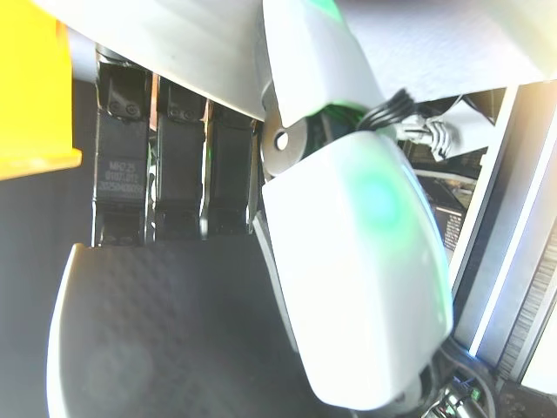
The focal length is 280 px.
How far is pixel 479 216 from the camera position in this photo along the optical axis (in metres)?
0.459

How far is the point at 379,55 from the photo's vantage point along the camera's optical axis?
23.3 cm

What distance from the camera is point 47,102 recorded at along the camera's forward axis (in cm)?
18.4

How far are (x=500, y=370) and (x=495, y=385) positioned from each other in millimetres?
25

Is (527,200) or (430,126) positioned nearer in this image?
(527,200)

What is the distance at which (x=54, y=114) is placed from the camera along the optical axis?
194 millimetres

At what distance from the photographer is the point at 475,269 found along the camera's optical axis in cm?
44.6

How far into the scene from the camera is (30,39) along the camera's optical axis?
0.536 feet

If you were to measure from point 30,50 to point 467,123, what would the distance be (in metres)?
1.249

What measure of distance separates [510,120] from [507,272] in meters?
0.249

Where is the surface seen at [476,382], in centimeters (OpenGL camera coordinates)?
(27.7, -22.3, -37.3)

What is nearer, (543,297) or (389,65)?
(389,65)

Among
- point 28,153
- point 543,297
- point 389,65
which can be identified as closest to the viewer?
point 28,153

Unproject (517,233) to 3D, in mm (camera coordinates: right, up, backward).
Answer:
(351, -14, -394)

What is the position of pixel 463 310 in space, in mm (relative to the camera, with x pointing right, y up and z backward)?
(308, -144, -453)

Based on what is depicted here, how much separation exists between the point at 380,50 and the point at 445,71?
0.202 feet

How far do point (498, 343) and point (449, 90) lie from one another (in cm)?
36.3

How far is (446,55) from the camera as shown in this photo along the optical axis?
0.205m

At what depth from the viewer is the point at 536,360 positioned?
13.58 inches

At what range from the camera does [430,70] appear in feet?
0.777

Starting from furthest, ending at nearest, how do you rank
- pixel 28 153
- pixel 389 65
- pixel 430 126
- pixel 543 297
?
pixel 430 126 > pixel 543 297 > pixel 389 65 > pixel 28 153

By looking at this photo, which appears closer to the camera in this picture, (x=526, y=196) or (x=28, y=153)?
(x=28, y=153)

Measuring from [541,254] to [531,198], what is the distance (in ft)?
0.271
